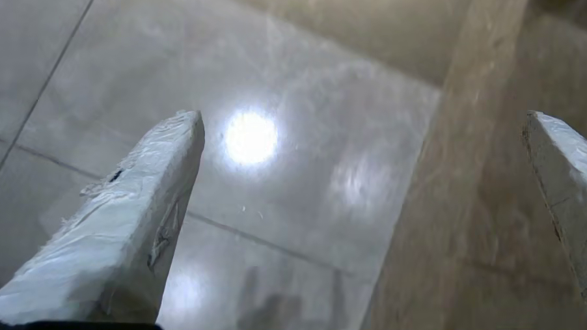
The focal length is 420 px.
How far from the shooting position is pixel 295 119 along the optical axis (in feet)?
2.121

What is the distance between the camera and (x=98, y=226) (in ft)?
0.296

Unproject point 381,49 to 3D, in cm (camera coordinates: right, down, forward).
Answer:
(14.4, -18.8, 66.9)

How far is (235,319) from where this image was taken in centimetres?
62.2

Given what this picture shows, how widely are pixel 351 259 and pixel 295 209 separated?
0.114 meters

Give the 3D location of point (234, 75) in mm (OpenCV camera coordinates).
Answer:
(-86, -134, 637)

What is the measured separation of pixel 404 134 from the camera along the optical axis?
0.668 metres

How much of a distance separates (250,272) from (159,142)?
1.758 ft

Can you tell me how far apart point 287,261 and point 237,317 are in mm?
106

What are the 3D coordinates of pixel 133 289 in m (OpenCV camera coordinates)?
(-0.031, 0.024, 0.086)

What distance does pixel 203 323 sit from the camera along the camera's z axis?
61.7 centimetres

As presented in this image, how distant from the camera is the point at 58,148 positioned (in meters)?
0.604

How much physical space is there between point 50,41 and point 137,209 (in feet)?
2.035

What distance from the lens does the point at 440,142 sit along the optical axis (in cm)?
65.7

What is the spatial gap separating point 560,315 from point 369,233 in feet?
1.063

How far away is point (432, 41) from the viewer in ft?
2.239

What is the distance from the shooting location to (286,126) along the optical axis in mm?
644

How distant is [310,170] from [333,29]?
0.744 ft
